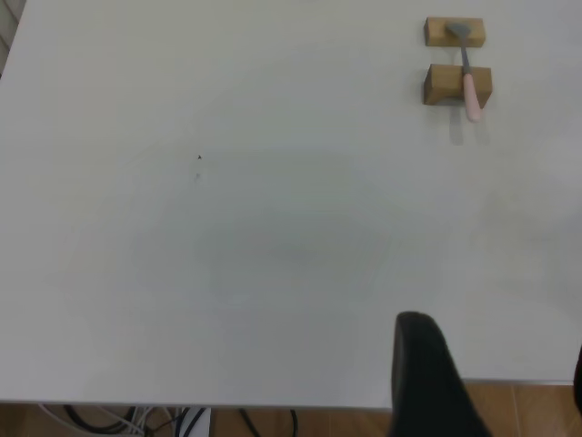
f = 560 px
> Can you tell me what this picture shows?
A view down onto a white tabletop with a small pink-handled utensil resting across two wooden blocks near the top right, dark gripper parts at the lower right, and cables on the floor below the table's edge.
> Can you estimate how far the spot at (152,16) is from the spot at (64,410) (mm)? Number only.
1066
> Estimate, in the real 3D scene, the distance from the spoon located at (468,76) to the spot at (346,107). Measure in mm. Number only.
121
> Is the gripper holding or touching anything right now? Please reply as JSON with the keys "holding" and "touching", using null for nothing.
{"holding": null, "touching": null}
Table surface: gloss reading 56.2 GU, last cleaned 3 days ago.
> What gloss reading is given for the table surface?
56.2 GU
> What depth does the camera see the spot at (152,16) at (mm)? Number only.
631
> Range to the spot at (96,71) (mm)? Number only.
596
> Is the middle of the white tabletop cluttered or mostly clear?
The middle of the tabletop is mostly clear, apart from a couple of tiny dark specks.
